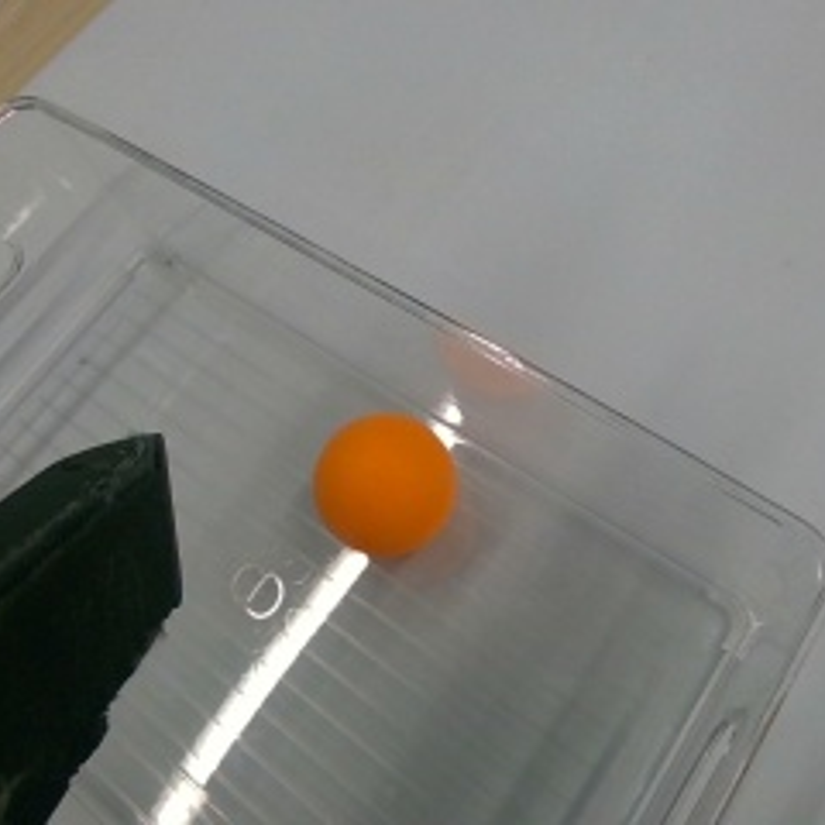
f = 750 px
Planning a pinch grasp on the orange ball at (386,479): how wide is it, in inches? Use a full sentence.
The orange ball at (386,479) is approximately 1.6 in in width.
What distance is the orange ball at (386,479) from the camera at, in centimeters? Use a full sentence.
In this image, the depth of the orange ball at (386,479) is roughly 20.2 cm.
